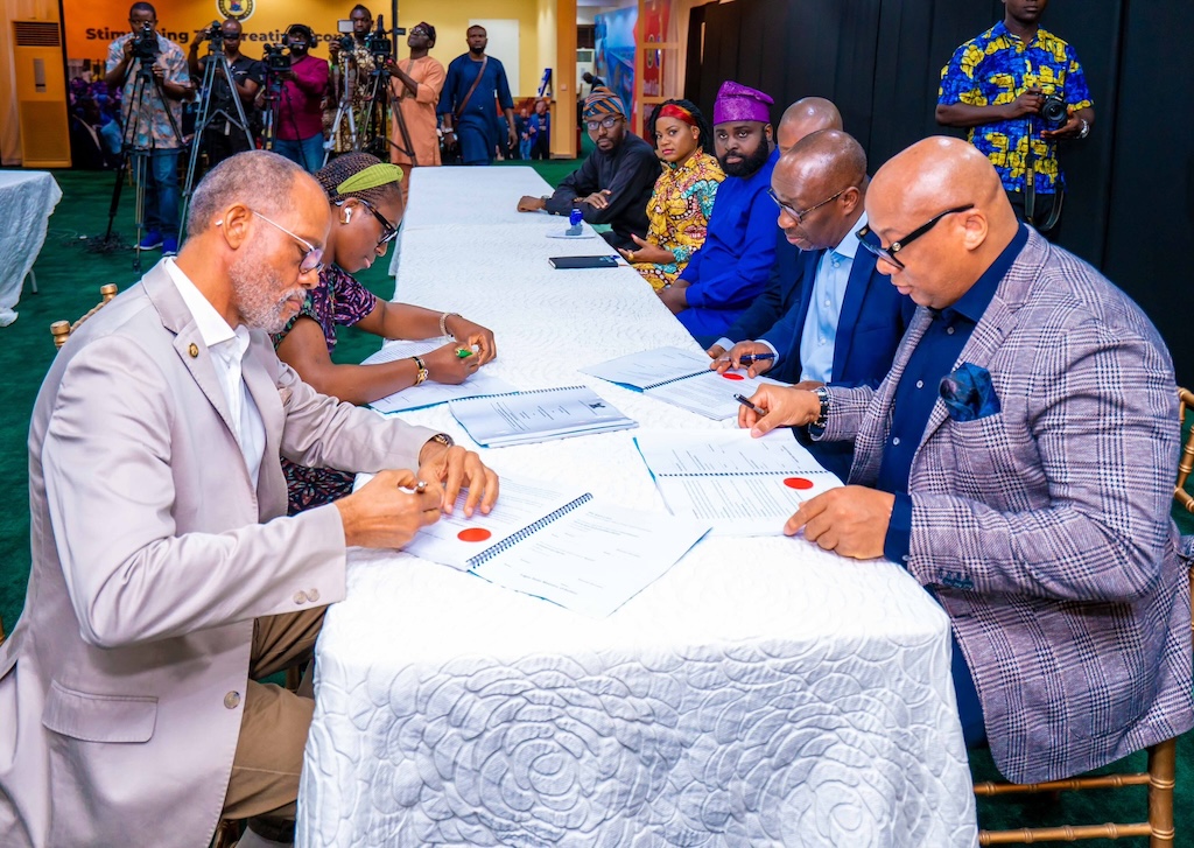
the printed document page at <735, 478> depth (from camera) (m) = 2.240
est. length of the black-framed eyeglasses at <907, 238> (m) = 0.153
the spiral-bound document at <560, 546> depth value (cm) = 203.5
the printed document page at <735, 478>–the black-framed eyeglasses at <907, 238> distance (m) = 0.408
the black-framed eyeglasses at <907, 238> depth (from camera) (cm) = 215.5
